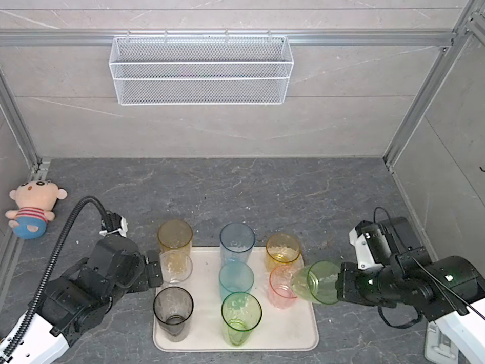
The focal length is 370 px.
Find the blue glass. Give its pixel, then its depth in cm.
(237, 239), 86.5 cm
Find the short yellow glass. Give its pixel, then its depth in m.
(285, 249), 0.956 m
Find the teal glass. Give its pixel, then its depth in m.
(233, 277), 0.963 m
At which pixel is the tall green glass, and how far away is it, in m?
(239, 314), 0.767 m
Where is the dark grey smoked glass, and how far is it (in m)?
(172, 315), 0.887 m
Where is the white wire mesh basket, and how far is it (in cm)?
(246, 73), 90.5 cm
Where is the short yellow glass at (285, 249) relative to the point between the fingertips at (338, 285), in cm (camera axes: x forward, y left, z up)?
21.3, 5.5, 3.9
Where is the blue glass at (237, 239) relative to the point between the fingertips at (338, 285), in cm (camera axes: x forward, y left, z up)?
12.2, 18.7, 7.7
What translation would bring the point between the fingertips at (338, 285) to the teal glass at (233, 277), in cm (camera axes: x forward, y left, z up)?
22.0, 18.7, -3.3
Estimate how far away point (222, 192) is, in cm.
115.0
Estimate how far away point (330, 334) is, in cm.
87.5
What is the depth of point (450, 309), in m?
0.457
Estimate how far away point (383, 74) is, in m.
1.040
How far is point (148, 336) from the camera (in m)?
0.863
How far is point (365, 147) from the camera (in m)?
1.256
